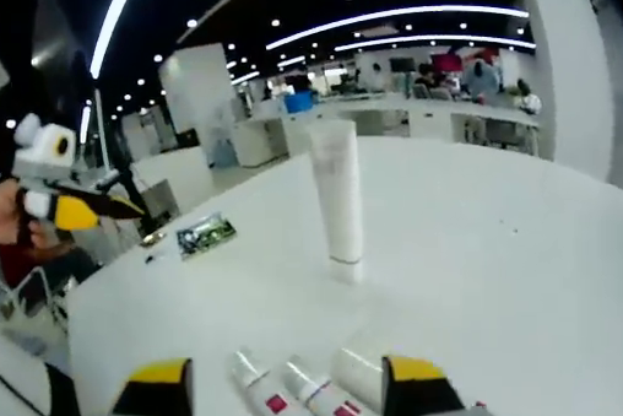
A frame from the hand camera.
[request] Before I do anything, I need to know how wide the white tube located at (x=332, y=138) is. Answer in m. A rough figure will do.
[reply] around 0.04 meters
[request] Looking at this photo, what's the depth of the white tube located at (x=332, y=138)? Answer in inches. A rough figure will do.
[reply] around 9 inches
